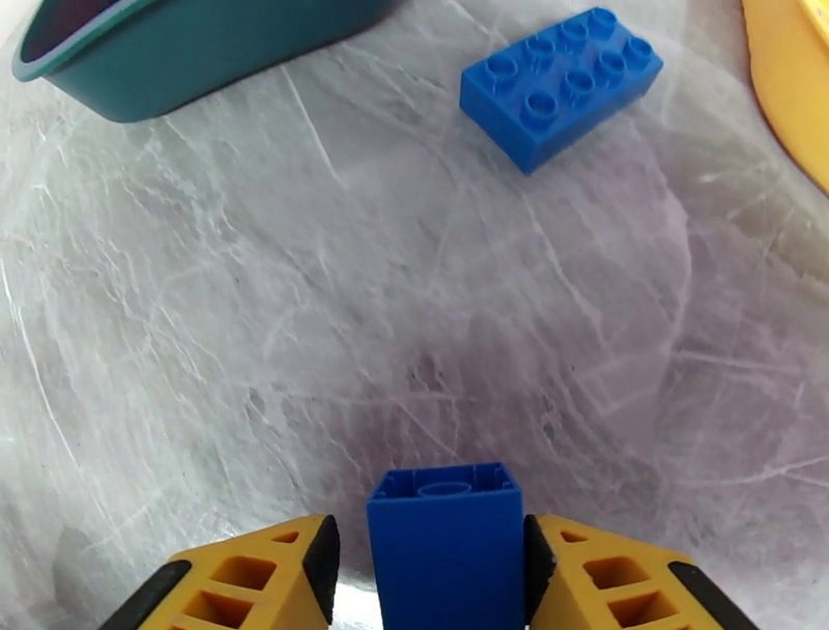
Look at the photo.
1. If a spotlight crossed the photo starting at the right edge, would it light the blue lego at (545, 90) after or before lighting the centre?
before
2. When adding a border on one side to centre the blue lego at (545, 90), which side is left without a border, left or right?
left
3. A person stands in front of the camera, facing it. Which of their hands, right or left, is nearer to the teal tub at (134, 60)?
right
